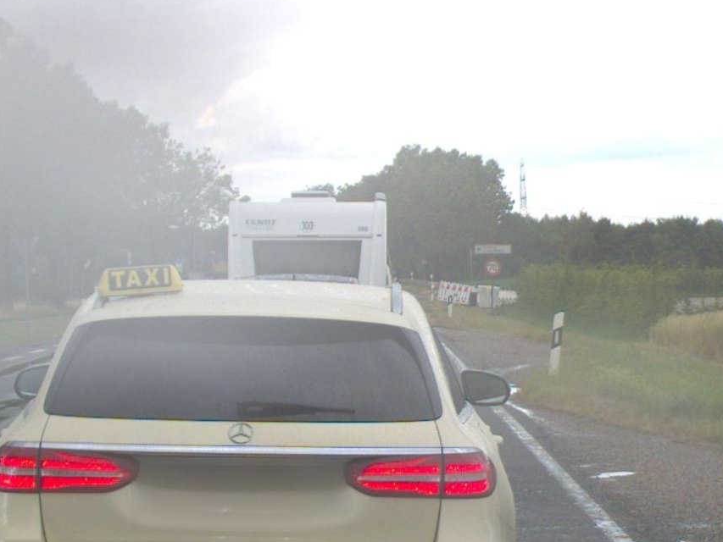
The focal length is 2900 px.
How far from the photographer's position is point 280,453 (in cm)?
896

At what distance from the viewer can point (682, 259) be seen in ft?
243

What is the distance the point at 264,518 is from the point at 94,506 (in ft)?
1.73

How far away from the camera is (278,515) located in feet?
29.6

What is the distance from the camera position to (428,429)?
29.4ft

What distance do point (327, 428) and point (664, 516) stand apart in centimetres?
1031

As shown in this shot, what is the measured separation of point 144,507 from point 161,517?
0.20 ft

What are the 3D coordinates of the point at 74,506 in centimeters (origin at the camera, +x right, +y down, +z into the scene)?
(-89, 72, 898)

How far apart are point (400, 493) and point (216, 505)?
57 centimetres

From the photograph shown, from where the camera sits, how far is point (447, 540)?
8974 millimetres

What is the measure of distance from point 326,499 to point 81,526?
76 centimetres

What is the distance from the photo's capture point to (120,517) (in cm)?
897

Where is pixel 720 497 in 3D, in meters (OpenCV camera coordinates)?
(2.54, 1.60, 20.59)

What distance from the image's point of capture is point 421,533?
8993mm

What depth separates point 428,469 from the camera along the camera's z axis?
8.92m

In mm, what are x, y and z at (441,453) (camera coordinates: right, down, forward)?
(249, 563, 9030)

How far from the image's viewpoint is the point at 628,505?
739 inches
